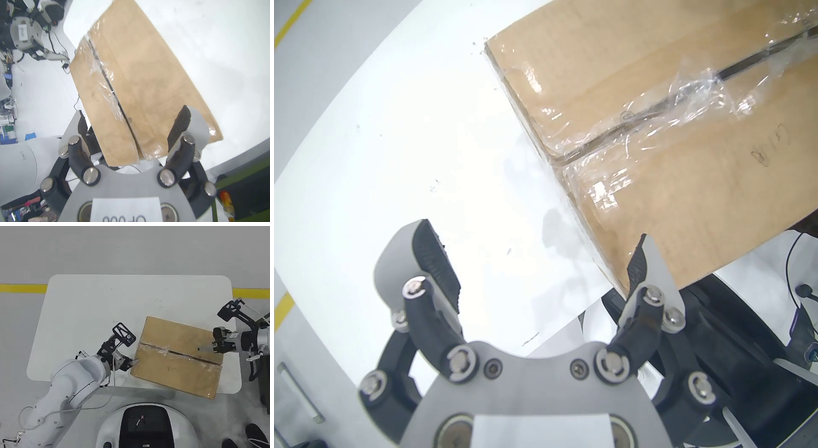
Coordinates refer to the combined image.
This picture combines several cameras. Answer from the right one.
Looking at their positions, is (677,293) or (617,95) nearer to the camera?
(677,293)

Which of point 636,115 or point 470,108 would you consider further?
point 470,108

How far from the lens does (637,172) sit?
14.7 cm

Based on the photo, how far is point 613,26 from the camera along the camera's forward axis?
0.14 m

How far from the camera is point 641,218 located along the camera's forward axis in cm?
14.8

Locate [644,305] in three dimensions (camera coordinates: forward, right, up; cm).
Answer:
(8.1, 4.3, -3.2)

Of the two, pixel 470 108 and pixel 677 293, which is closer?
pixel 677 293

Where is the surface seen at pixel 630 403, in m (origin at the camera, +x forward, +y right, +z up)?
(0.051, 0.024, -0.047)

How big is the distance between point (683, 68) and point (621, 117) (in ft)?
0.19

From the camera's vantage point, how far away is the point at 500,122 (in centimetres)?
32.6

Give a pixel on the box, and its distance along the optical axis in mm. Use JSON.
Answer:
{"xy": [656, 126], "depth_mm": 143}

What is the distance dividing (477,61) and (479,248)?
1.024 feet

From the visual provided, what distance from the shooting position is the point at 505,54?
0.511ft

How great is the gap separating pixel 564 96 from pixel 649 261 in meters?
0.13

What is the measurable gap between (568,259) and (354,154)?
1.415ft

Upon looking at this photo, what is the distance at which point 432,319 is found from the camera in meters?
0.07

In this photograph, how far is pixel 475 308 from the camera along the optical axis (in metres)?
0.34

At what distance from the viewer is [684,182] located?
14.4cm
